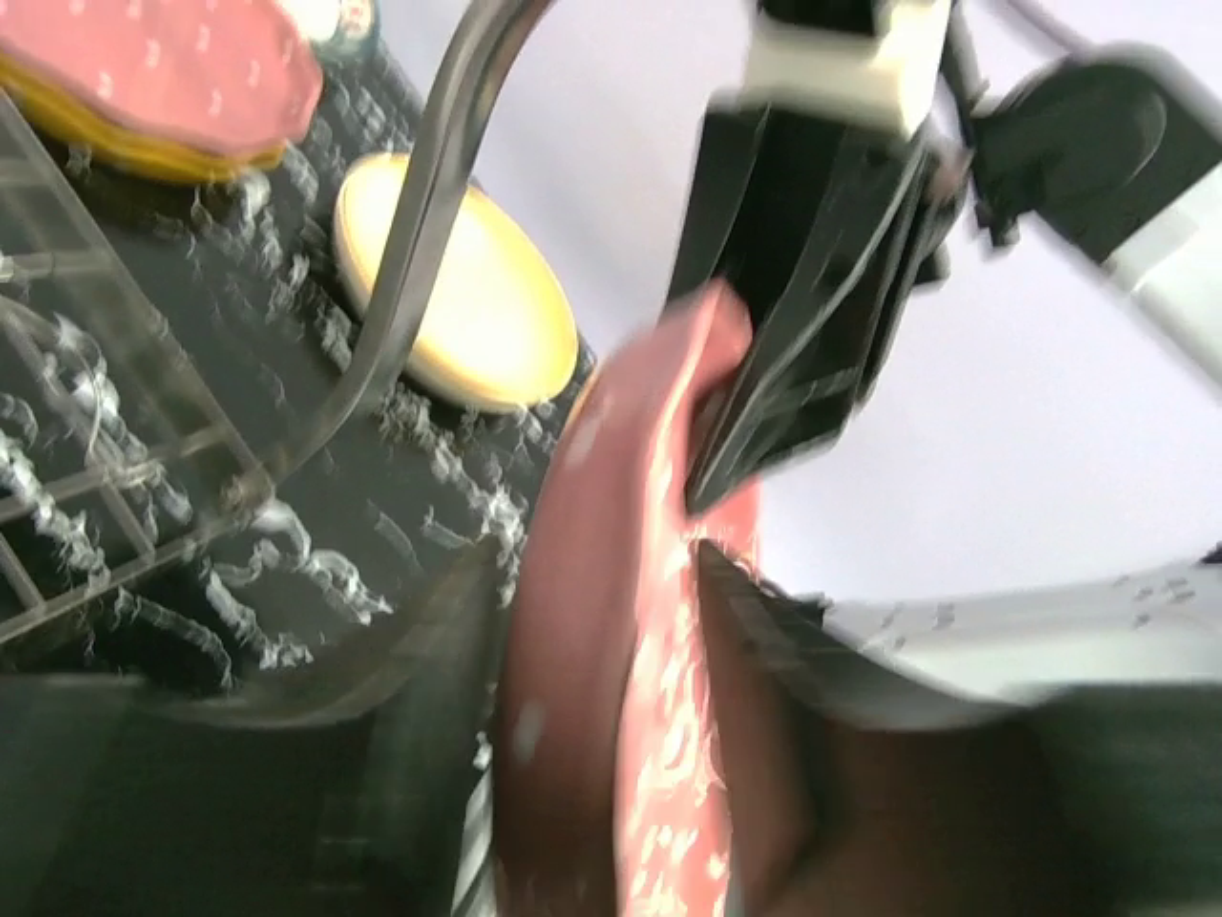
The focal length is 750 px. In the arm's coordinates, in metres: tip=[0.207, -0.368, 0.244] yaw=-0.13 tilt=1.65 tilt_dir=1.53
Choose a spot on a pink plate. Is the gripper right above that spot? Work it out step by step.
Pink plate: at (218, 77)
Spot straight below the gripper: (99, 841)
Gap right in the picture ≈ -0.139 m (measured parallel to the ground, though from here the point appears right of the landing spot)
Gap up in the picture ≈ 0.335 m
Picture right, in the arm's axes = (cos(yaw), sin(yaw)) = (cos(-0.13), sin(-0.13)) = (0.992, -0.130)
Picture up, in the arm's axes = (-sin(yaw), cos(yaw)) = (0.130, 0.992)
Move = gap right · picture right + gap up · picture up = -0.139 · (0.992, -0.130) + 0.335 · (0.130, 0.992) = (-0.094, 0.350) m
Target = tip + move = (0.207, -0.368) + (-0.094, 0.350) = (0.113, -0.018) m
Length of the move = √((-0.094)² + 0.350²) = 0.362 m
Lined up (within 0.02 m)? 0.362 ≥ 0.02, so no
